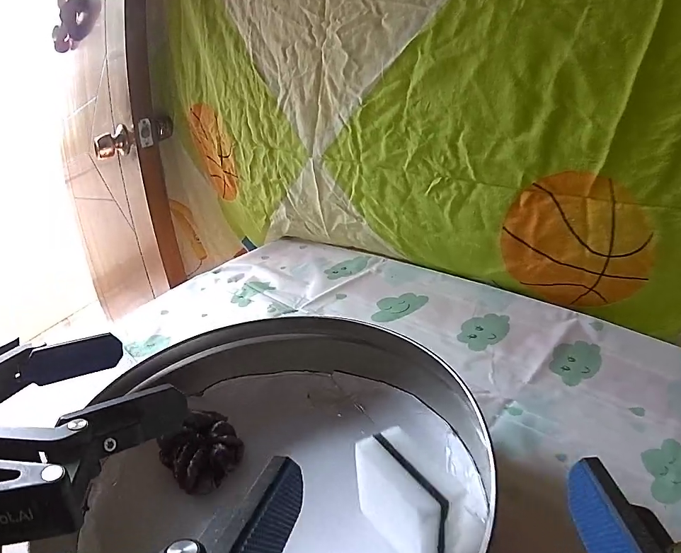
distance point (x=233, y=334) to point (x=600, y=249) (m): 0.313
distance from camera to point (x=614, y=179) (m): 0.295
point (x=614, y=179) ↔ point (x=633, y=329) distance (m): 0.156
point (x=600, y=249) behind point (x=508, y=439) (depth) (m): 0.068
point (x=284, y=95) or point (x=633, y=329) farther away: point (x=284, y=95)
